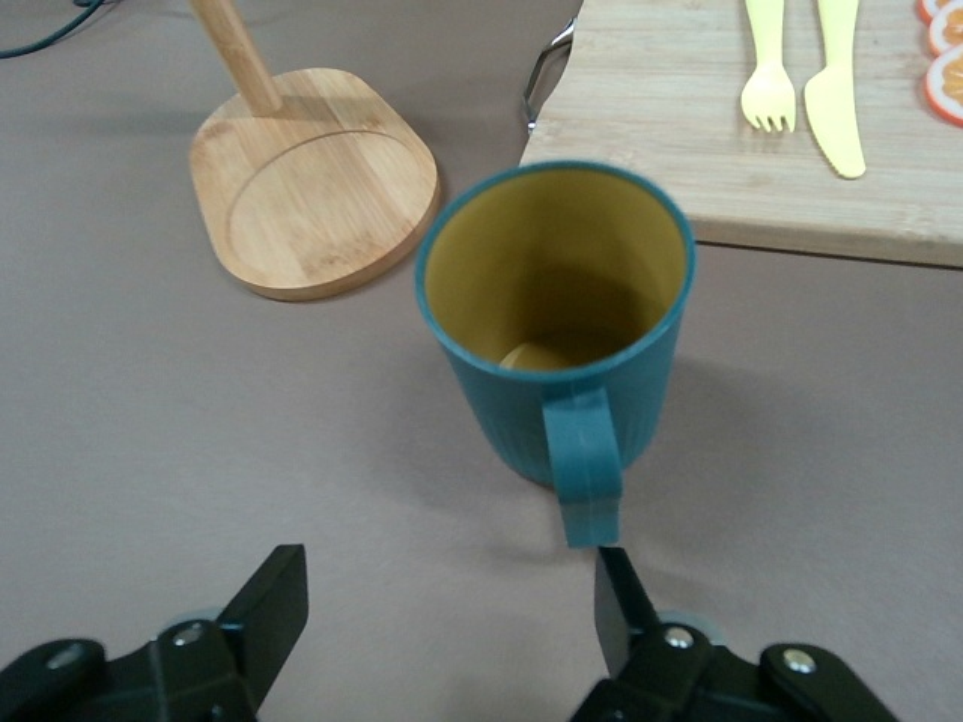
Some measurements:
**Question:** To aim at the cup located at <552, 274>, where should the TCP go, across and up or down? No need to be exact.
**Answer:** 0.04 metres right, then 0.09 metres up

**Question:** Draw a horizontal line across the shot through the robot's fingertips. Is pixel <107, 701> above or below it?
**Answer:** below

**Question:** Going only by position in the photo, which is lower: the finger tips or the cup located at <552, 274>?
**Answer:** the finger tips

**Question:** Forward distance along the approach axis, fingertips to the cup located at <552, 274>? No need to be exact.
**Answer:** 0.07 metres

